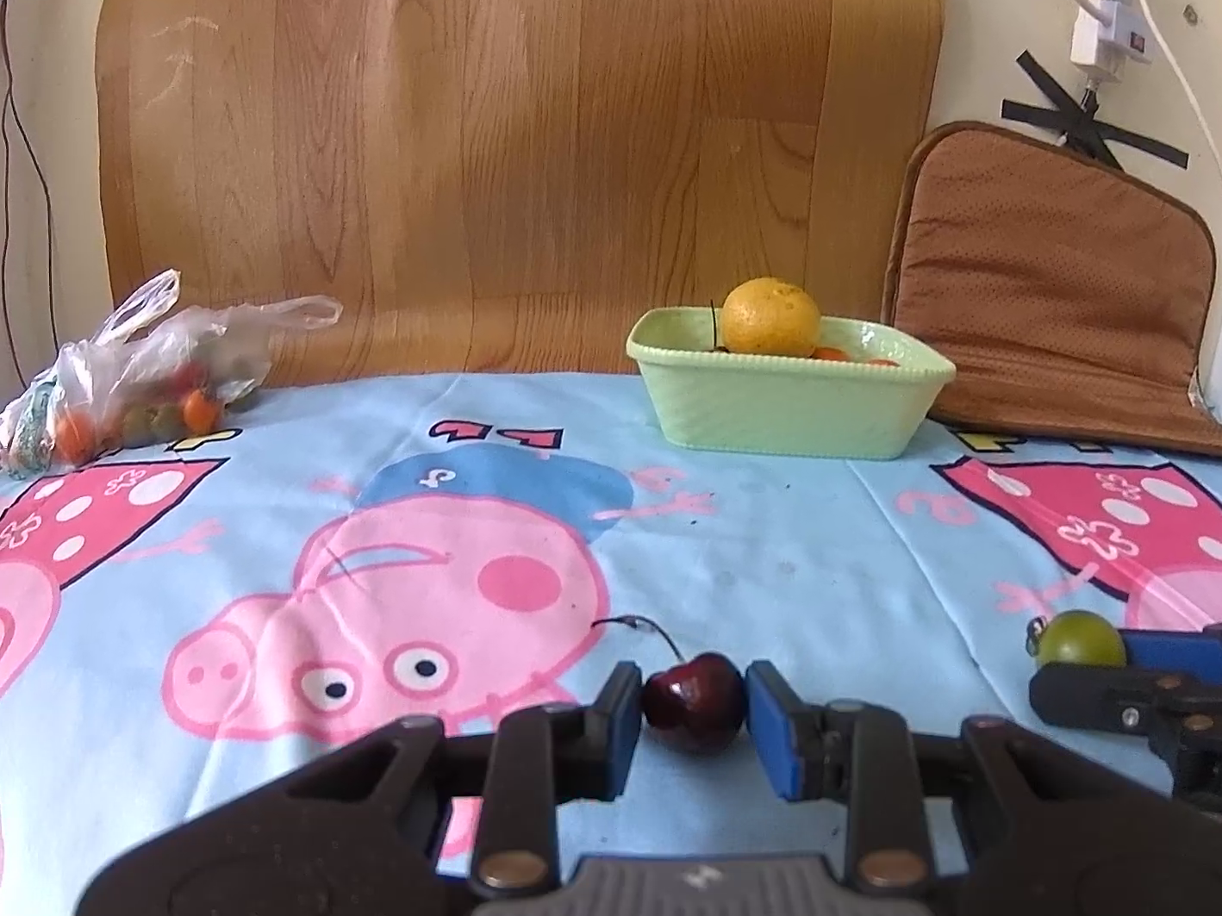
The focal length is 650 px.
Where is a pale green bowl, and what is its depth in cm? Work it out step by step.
Pixel: (712, 400)
Edges: (641, 374), (936, 394)
Span in the image = √((936 − 641)² + (394 − 374)²) = 296 px
Physical span ≈ 15.2 cm
Depth = focal length × physical span / span in the image = 650 × 15.2 / 296 = 33.4 cm
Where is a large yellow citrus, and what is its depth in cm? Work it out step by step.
Pixel: (769, 314)
Edges: (718, 313), (820, 319)
Span in the image = √((820 − 718)² + (319 − 313)²) = 102 px
Physical span ≈ 6.7 cm
Depth = focal length × physical span / span in the image = 650 × 6.7 / 102 = 42.7 cm
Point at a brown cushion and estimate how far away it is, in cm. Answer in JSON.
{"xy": [1062, 279], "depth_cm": 47.6}
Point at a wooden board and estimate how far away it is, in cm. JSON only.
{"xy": [506, 147], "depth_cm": 40.8}
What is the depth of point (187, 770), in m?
0.13
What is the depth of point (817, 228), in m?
0.47
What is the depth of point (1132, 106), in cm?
40.6
